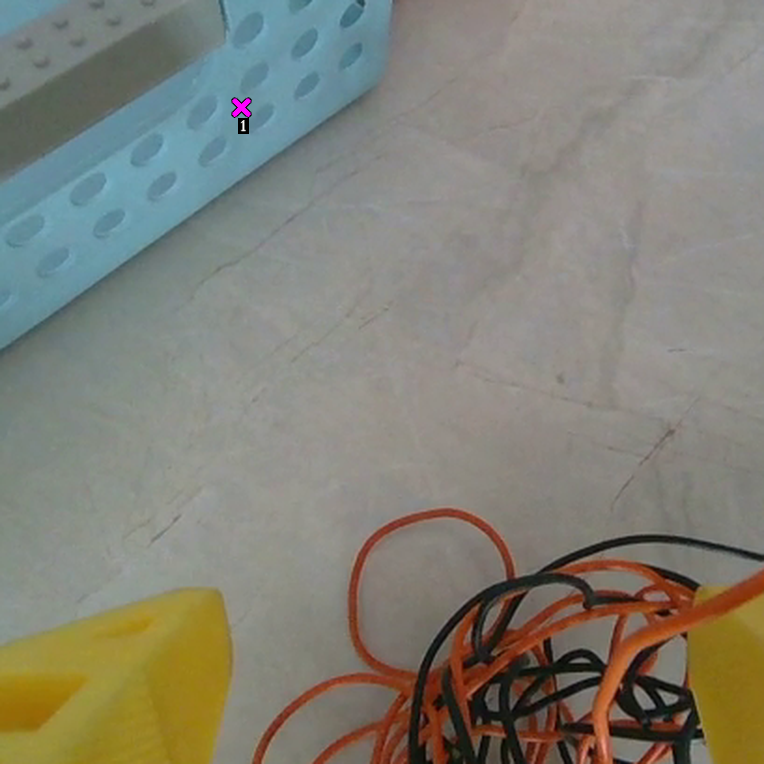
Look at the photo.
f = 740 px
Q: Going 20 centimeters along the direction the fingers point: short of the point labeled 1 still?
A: no
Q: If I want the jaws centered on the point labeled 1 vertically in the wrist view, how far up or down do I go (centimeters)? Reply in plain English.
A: Move 4.9 centimeters up.
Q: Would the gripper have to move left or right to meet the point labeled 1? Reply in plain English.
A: Left for the point labeled 1.
